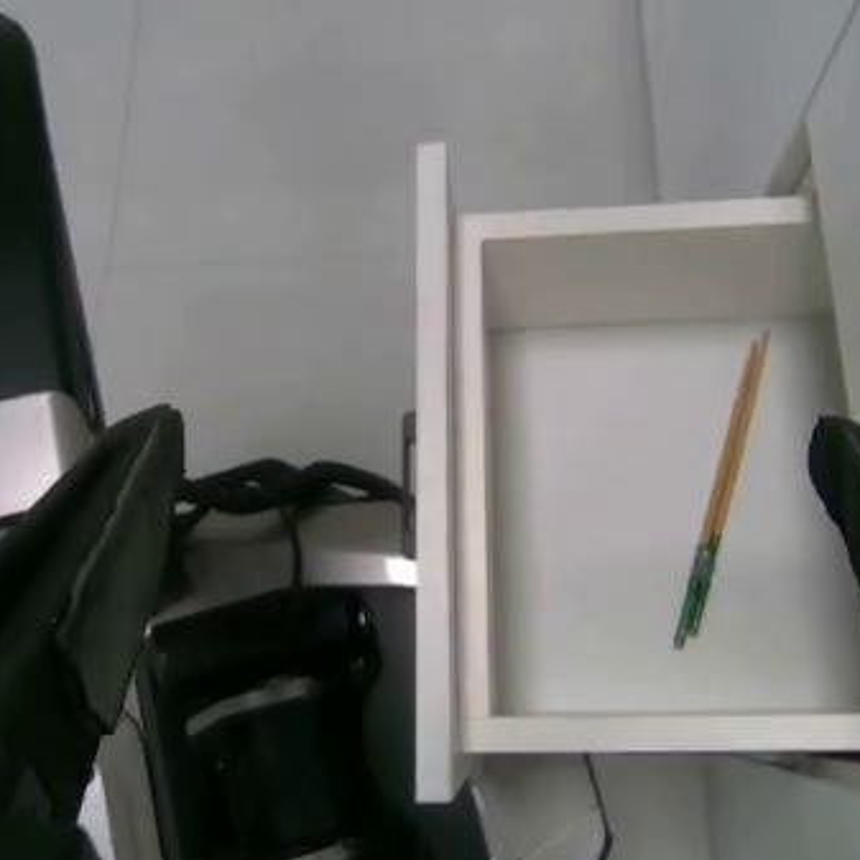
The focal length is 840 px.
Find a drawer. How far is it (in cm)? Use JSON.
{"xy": [593, 310], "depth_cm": 60.6}
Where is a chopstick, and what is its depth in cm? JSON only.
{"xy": [741, 417], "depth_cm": 61.5}
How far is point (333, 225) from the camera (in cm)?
117.6
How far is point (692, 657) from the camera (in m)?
0.573
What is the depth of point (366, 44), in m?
1.246
